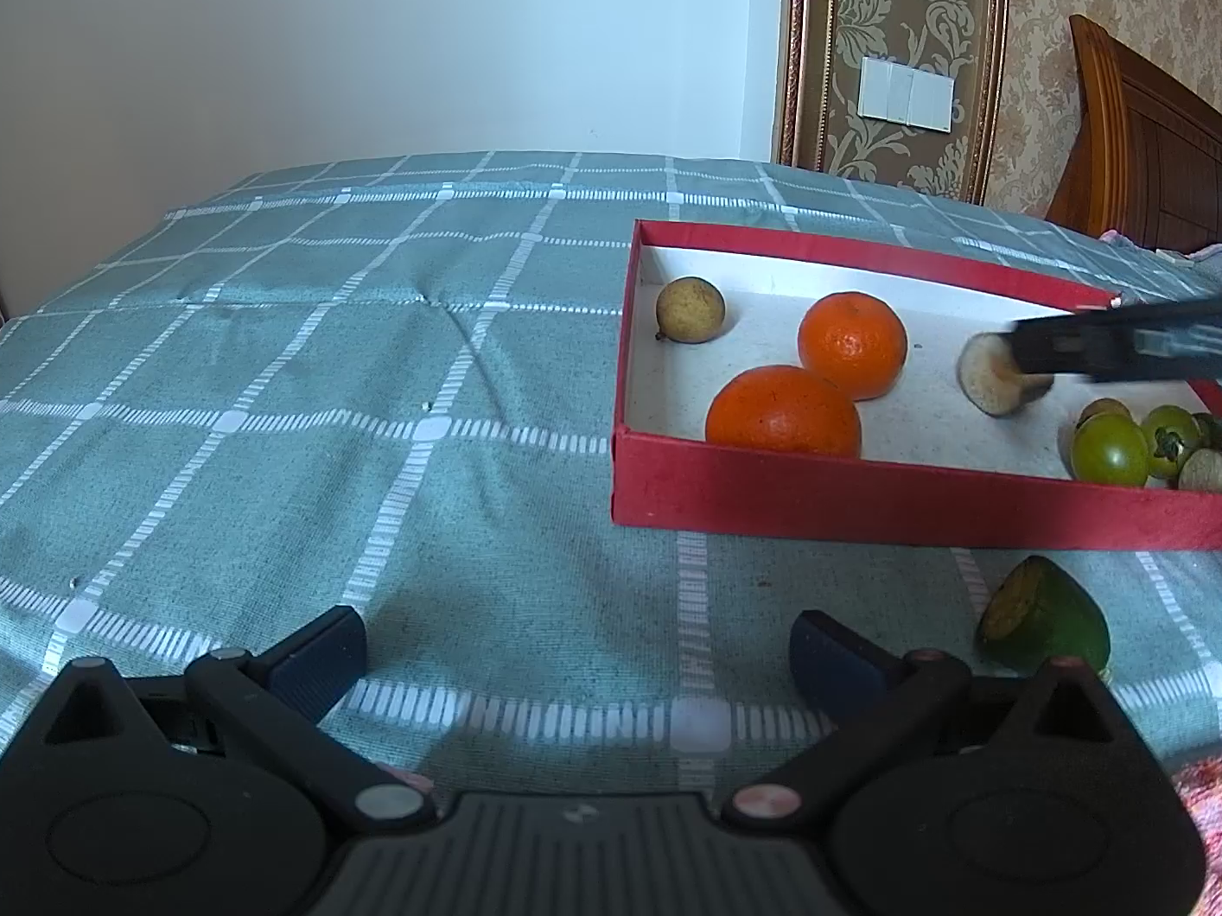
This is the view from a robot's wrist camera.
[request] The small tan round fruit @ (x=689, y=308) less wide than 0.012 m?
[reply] no
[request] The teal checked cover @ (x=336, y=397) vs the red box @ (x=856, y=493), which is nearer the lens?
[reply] the red box
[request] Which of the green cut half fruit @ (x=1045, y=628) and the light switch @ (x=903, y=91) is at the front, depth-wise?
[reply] the green cut half fruit
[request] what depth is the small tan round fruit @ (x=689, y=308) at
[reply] around 0.257 m
